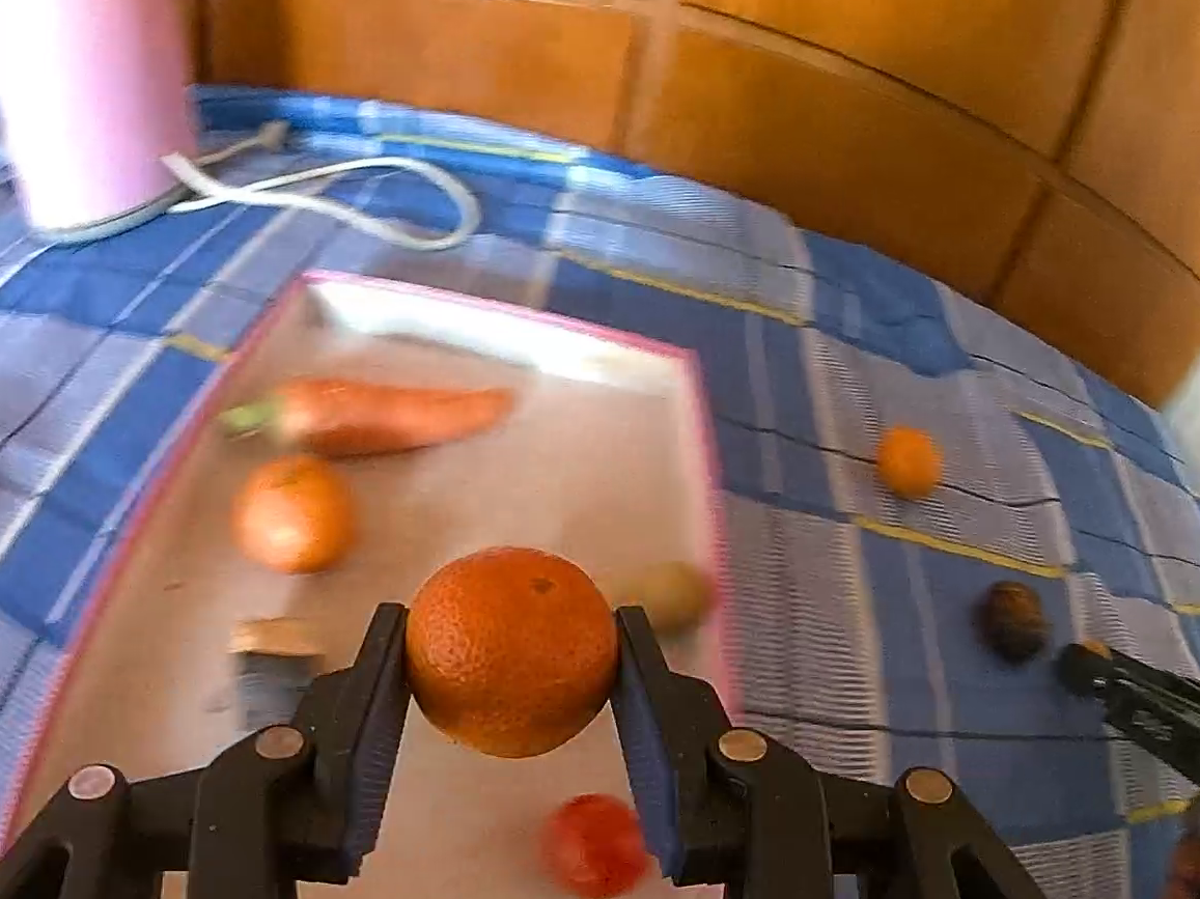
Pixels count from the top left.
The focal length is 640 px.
What's the minimum gripper opening that fits around the carrot? [inches]
Answer: around 1.0 inches
Can I get the width of the orange at pixel [509, 650]? [inches]
Answer: around 1.4 inches
Report the point-to-point distance between the carrot at pixel [331, 417] and the red fruit at pixel [595, 857]. [inches]
Answer: around 6.6 inches
Could you estimate how far the red fruit at pixel [595, 857] is from the camera? [inches]
Answer: around 5.4 inches
